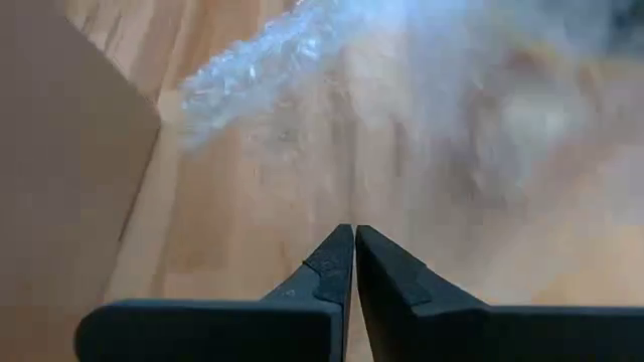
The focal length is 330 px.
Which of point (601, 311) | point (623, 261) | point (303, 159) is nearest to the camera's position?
point (601, 311)

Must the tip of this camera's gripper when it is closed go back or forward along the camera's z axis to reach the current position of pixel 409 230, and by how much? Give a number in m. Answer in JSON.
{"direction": "forward", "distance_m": 0.091}

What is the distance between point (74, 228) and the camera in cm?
19.4

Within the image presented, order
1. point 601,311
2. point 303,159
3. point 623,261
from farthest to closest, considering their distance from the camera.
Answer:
point 303,159
point 623,261
point 601,311

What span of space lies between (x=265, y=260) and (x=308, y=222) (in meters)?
0.037

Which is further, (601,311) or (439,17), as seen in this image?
(439,17)

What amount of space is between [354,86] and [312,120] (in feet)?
0.152

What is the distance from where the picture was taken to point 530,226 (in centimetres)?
18.8

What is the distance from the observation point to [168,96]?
1.016ft

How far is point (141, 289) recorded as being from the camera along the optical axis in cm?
21.4

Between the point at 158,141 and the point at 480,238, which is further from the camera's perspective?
the point at 158,141

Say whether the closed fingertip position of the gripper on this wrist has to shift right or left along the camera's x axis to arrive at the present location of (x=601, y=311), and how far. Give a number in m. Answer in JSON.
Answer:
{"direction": "right", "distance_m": 0.021}

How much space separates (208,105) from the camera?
0.958ft

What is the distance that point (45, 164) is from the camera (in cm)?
17.7

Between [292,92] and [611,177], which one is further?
[292,92]

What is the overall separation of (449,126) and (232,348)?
0.752 ft

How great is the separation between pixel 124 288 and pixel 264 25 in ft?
0.902

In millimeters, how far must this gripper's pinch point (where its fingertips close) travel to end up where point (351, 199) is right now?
109

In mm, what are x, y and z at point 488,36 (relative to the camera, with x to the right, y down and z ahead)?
(137, -124, 270)

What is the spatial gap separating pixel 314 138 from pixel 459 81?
0.397 ft

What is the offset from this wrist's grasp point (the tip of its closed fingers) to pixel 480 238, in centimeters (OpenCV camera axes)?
(8.1, 1.3, 8.1)

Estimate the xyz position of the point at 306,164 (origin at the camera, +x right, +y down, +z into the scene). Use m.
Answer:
(-0.013, -0.015, 0.239)

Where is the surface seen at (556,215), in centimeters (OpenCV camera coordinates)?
(13.6, 1.8, 18.9)

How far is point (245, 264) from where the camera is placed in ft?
0.686

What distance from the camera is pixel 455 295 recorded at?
62 millimetres

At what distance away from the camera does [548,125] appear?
219 mm

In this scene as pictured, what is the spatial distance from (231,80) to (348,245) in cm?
26.1
